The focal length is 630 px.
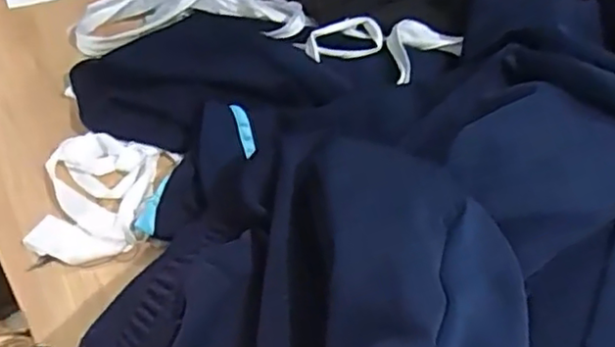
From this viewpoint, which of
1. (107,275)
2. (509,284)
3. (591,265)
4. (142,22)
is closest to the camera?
(509,284)

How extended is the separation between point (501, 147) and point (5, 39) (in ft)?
1.453

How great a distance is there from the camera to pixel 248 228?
1.350 ft

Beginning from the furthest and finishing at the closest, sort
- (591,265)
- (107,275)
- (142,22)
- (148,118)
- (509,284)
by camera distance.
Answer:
(142,22) → (148,118) → (107,275) → (591,265) → (509,284)

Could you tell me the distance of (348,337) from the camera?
0.331 m

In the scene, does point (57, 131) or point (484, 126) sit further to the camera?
point (57, 131)

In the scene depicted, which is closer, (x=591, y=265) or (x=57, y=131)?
(x=591, y=265)

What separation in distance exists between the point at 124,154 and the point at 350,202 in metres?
0.203

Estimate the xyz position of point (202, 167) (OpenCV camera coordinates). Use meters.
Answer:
(-0.079, -0.005, 0.477)

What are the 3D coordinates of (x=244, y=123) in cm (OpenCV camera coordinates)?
(-4.9, -3.8, 49.1)

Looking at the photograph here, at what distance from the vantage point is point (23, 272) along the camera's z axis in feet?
1.458

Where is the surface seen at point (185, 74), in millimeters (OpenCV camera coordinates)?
(-97, -78, 504)

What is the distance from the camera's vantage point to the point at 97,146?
49.0 centimetres

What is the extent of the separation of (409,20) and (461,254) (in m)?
0.243

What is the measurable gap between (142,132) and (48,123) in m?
0.088

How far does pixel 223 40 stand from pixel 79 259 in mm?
201

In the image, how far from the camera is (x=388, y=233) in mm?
356

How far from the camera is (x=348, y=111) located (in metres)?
0.466

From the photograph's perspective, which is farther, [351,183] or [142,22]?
[142,22]

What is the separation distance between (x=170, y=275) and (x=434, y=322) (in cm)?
16.3

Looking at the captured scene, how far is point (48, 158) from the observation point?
0.493m

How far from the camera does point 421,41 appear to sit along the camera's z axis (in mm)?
521

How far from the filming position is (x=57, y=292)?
439 mm
